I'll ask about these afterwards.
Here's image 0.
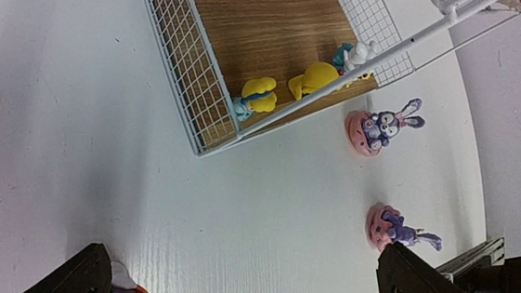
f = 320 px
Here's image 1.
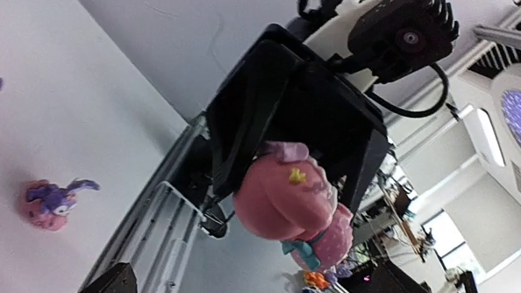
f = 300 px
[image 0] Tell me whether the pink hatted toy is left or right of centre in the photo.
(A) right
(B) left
(A)

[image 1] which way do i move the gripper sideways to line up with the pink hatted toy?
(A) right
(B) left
(B)

